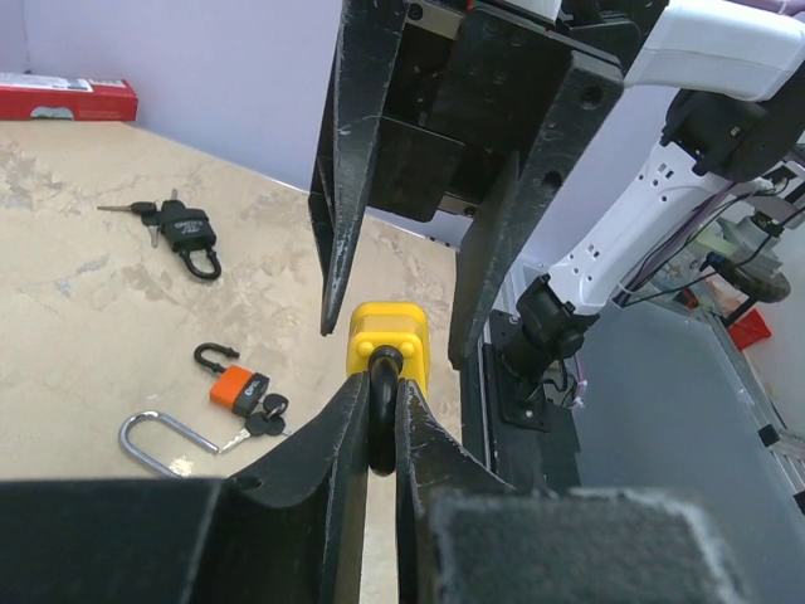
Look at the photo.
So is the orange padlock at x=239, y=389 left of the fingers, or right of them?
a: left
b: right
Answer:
a
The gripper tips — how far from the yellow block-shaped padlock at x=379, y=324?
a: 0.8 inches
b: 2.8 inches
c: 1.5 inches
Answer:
a
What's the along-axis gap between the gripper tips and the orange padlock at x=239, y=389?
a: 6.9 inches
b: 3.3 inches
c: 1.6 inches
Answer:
a
